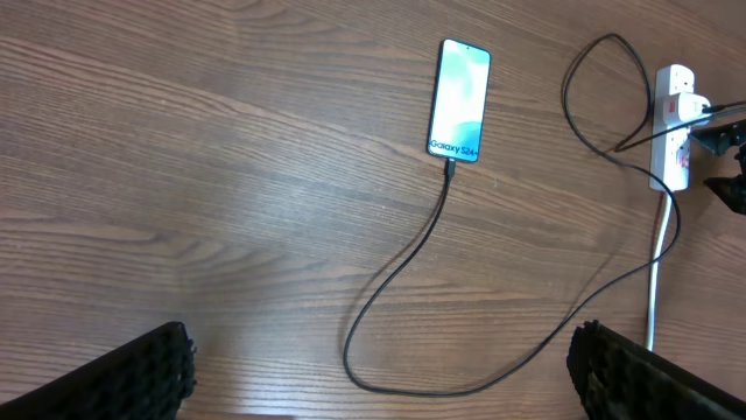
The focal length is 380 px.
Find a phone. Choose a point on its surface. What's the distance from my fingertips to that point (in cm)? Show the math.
Where the fingertips would meet: pixel (370, 344), depth ~ 9.5 cm
Phone: pixel (455, 139), depth ~ 49.9 cm
Ahead = object depth - fingertip depth = 49.9 - 9.5 = 40.4 cm
Right of the fingertips ~ 10.8 cm
Down from the fingertips ~ -12.7 cm
Total distance = sqrt(ahead**2 + right**2 + down**2) = sqrt(40.4**2 + 10.8**2 + (-12.7)**2) = 43.7 cm
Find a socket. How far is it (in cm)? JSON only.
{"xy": [674, 77], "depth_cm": 61.1}
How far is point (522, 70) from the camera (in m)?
0.546
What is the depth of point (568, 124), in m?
0.573
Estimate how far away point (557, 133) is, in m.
0.566
